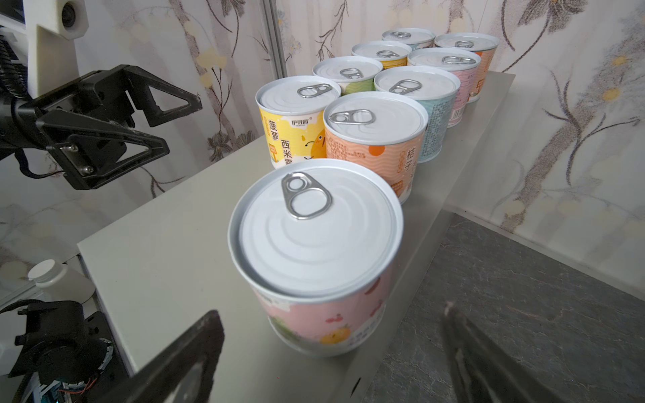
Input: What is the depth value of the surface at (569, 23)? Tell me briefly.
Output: The camera sees the surface at (569, 23) at a depth of 0.374 m.
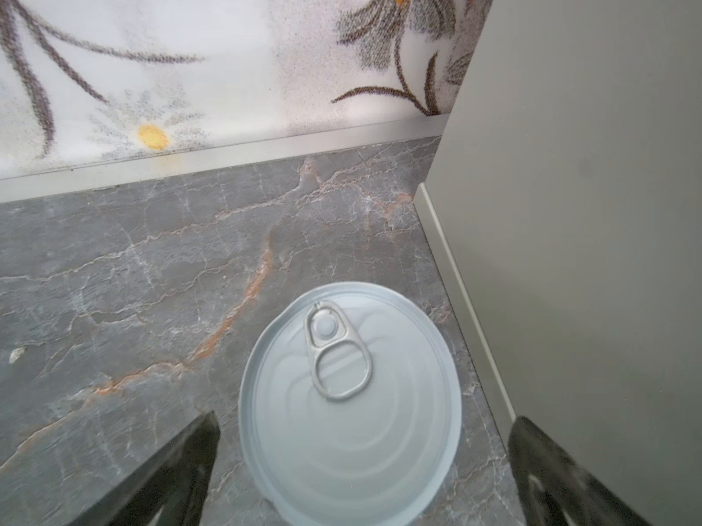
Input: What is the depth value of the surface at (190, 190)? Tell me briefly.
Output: The camera sees the surface at (190, 190) at a depth of 0.202 m.
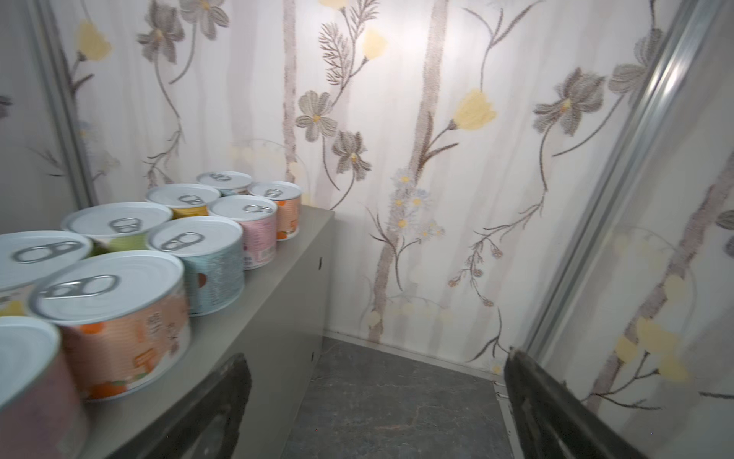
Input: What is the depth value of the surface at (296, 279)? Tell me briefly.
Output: The camera sees the surface at (296, 279) at a depth of 0.356 m.
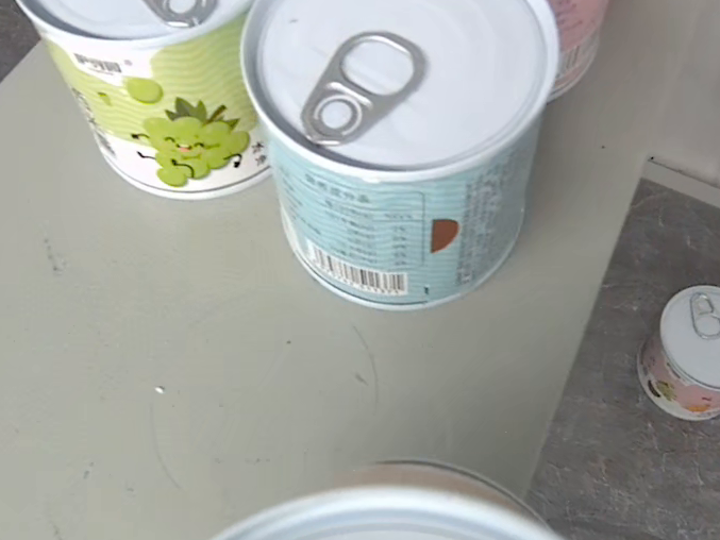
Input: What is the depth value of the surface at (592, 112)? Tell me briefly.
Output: The camera sees the surface at (592, 112) at a depth of 0.234 m.
